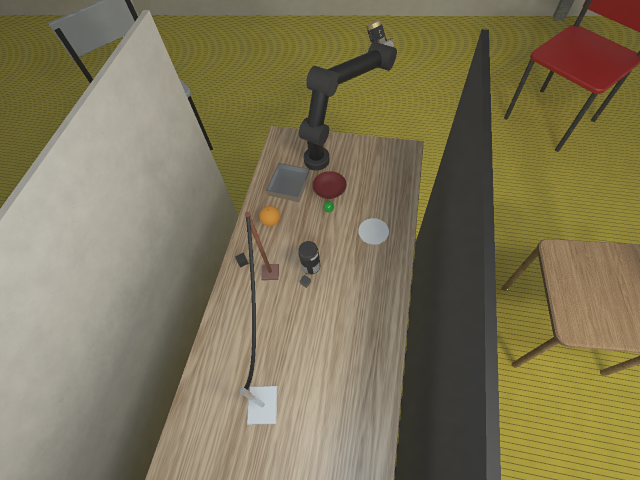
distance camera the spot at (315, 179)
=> Roughly 4.5 feet
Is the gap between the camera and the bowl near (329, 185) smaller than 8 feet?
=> Yes
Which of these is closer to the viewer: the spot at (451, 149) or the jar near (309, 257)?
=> The jar near (309, 257)
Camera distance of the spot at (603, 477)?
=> Roughly 5.1 feet
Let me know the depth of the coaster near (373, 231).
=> Roughly 4.2 feet
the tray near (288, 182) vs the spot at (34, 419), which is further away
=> The tray near (288, 182)
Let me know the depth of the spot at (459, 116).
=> Roughly 4.1 feet
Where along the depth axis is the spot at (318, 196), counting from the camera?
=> Roughly 4.5 feet
